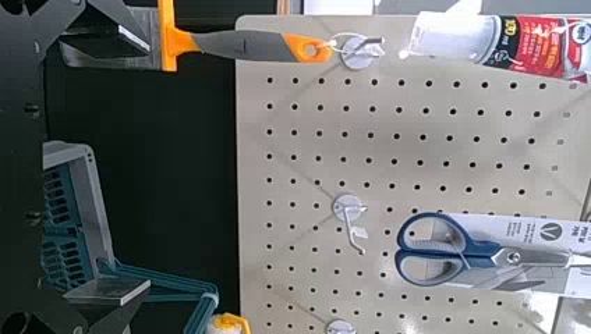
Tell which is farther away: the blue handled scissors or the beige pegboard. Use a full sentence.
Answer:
Measured from the camera, the farther of the blue handled scissors and the beige pegboard is the beige pegboard.
